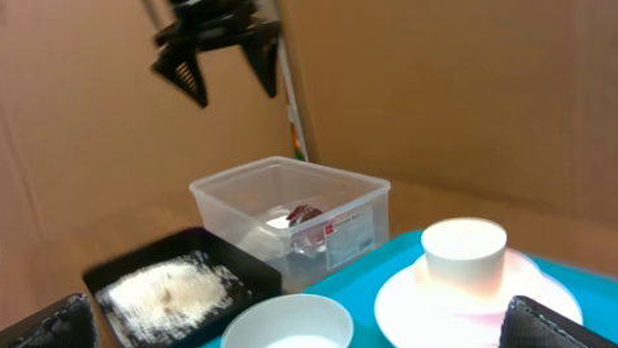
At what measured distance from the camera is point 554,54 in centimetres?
57.2

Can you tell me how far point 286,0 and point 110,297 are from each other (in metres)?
0.735

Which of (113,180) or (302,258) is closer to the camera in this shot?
(302,258)

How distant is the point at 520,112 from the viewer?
63.3 cm

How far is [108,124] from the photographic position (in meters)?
0.838

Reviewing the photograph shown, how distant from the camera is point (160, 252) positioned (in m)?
0.665

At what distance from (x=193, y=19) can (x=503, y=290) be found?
1.261 ft

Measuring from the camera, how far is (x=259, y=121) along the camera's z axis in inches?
42.00

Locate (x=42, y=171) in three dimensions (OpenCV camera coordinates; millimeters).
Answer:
(-498, -5, 777)

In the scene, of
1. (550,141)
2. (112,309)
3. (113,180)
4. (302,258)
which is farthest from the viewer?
(113,180)

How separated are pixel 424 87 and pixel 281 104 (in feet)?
1.438

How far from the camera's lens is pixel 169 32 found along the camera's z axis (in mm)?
421

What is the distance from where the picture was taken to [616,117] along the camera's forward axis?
21.29 inches

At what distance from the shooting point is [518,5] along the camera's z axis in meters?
0.586

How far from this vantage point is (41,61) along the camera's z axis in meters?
0.748

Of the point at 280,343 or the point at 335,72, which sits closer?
the point at 280,343

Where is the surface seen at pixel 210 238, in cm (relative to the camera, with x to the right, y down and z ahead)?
(-15.0, 9.7, 64.6)

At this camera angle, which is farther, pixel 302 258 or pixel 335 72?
pixel 335 72

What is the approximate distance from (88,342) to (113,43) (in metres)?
0.857

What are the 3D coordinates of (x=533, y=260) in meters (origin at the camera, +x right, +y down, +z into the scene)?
(0.261, 0.101, 0.505)

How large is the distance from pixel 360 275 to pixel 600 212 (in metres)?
0.344

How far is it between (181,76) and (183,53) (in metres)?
0.026

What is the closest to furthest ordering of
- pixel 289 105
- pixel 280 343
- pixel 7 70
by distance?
pixel 280 343 → pixel 7 70 → pixel 289 105
